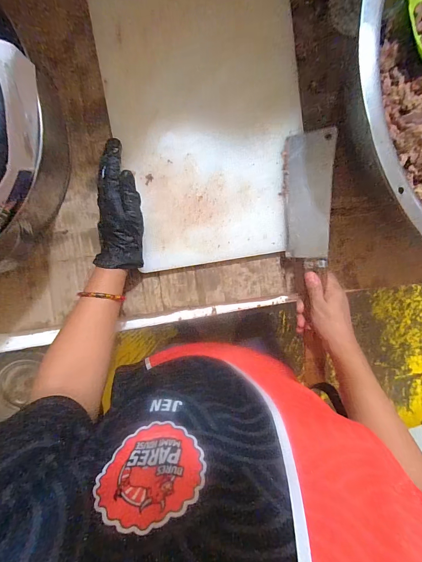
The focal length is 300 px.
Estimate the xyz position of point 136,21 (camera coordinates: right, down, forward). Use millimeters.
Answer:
(-119, -406, 486)

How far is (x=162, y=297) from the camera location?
1.654 ft

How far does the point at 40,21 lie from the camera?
18.10 inches

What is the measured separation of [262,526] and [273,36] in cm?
64.4

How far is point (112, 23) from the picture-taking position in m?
0.475

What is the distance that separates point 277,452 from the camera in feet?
0.711

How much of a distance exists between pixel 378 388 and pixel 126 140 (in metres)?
0.521

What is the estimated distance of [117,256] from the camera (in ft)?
1.404

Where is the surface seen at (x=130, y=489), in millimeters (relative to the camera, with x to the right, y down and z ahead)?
(-50, 130, 175)

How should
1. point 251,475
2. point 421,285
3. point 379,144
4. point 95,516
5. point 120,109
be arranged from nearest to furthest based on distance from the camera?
point 95,516, point 251,475, point 379,144, point 120,109, point 421,285

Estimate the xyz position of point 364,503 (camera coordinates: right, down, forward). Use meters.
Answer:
(0.099, 0.145, 0.185)

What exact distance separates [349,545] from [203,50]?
632mm

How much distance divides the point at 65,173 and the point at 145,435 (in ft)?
1.431

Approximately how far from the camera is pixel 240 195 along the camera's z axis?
50.7 centimetres

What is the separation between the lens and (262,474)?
197mm

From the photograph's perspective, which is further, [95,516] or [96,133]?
[96,133]

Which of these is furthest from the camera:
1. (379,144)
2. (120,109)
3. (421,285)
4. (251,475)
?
(421,285)

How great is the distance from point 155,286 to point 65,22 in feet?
1.412

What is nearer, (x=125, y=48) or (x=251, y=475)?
(x=251, y=475)

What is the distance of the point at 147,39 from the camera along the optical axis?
1.601 ft

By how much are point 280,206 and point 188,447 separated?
0.420 metres

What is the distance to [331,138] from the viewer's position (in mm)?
478
